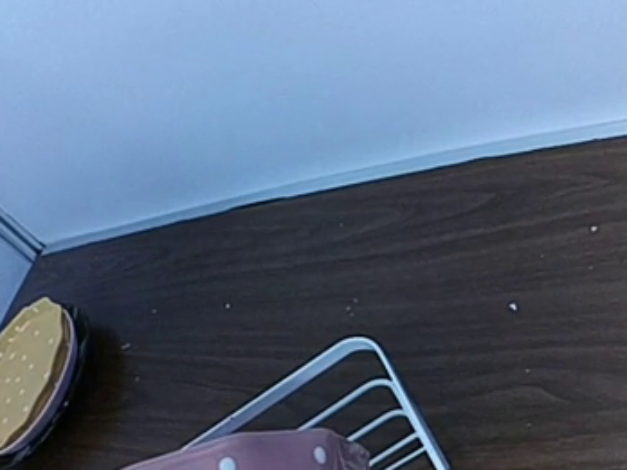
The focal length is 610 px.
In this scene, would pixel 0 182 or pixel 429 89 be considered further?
pixel 0 182

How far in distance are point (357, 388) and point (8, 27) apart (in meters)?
0.543

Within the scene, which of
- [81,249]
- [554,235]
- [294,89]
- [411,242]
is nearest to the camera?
[554,235]

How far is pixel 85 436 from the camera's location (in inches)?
22.75

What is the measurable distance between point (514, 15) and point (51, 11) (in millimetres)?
457

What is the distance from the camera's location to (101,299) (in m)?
0.727

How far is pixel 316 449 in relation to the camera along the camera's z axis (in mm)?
258

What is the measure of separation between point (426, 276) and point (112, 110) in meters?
0.412

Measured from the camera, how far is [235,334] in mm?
553

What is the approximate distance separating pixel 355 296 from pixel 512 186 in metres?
0.160

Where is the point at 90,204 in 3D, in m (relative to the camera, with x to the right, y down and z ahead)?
(-0.315, -0.045, 0.828)

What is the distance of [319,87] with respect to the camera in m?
0.564

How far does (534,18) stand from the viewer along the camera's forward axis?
0.443 m

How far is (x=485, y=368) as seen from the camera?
395 mm

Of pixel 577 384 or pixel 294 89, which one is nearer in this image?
pixel 577 384

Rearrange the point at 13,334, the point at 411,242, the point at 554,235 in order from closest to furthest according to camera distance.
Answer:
the point at 554,235 → the point at 411,242 → the point at 13,334

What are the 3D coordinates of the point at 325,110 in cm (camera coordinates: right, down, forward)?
(1.0, -12.0, 58.5)

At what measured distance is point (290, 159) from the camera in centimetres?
64.9

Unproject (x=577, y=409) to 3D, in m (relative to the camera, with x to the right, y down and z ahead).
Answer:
(0.161, 0.107, 0.340)

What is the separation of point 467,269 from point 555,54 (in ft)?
0.633

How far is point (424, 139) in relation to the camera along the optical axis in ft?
1.888

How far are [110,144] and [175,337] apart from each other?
26.6 cm

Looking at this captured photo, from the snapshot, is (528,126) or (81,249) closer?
(528,126)
